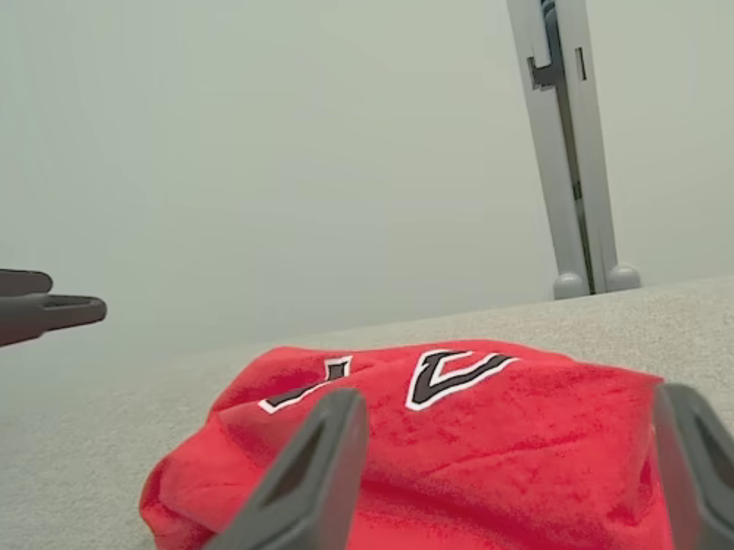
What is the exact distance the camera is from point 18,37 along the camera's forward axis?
3.184 feet

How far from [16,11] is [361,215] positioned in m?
0.468

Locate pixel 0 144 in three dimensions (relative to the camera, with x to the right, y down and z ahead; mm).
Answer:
(-470, -166, 1040)

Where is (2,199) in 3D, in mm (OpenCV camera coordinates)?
(-488, -99, 1075)

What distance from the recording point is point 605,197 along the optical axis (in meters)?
0.865

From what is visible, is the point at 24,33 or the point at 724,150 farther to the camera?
the point at 24,33

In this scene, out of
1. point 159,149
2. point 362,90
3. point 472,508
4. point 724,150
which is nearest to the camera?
point 472,508

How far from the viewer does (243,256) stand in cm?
102.0

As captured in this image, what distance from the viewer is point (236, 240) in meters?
1.013

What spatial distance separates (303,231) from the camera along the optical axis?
0.983 m

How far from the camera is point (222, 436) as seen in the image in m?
0.357

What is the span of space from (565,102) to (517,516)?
714 mm

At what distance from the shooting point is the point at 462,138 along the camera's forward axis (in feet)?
2.903

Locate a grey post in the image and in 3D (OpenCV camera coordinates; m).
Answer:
(558, 118), at (0.225, -0.184, 0.848)

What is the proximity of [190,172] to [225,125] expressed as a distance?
8.3 centimetres

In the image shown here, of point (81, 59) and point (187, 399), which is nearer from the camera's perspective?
point (187, 399)

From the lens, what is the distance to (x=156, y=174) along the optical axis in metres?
1.002

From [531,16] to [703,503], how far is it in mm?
812
